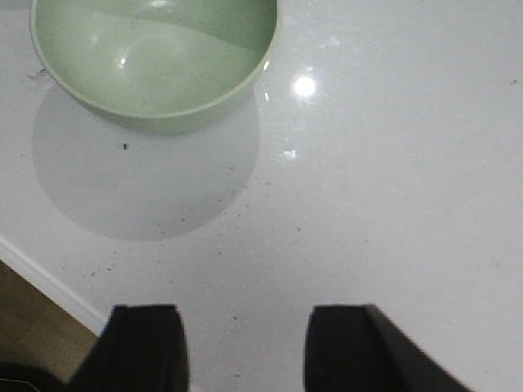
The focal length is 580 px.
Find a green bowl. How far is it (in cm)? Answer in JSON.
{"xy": [156, 15], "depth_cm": 37.5}
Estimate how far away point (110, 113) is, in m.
0.295
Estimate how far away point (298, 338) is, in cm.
30.8
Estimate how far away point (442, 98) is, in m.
0.365
